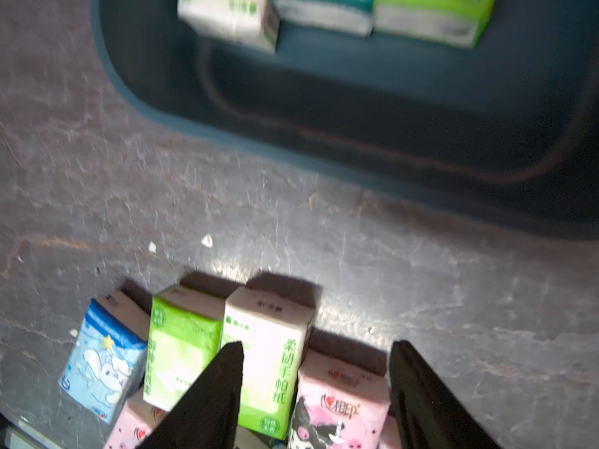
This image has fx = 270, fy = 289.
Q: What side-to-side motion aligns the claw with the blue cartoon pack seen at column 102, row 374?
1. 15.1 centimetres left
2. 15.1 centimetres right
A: 1
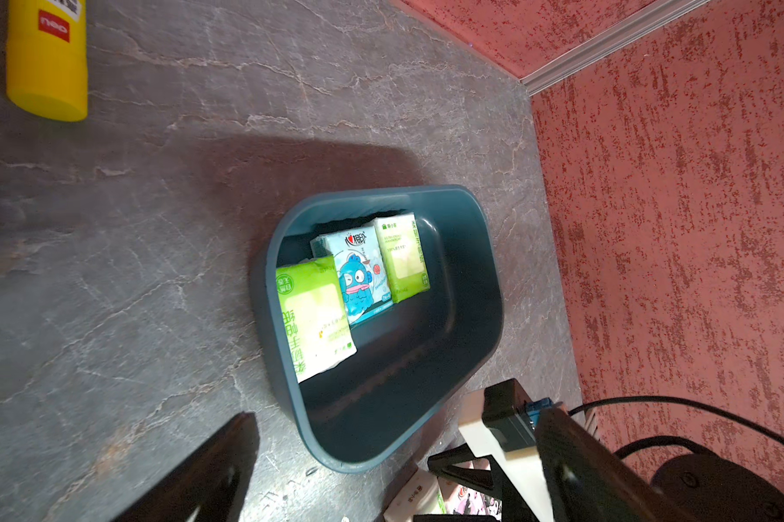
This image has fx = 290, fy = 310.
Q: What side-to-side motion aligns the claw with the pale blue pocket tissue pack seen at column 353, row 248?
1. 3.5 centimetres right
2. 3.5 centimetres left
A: 2
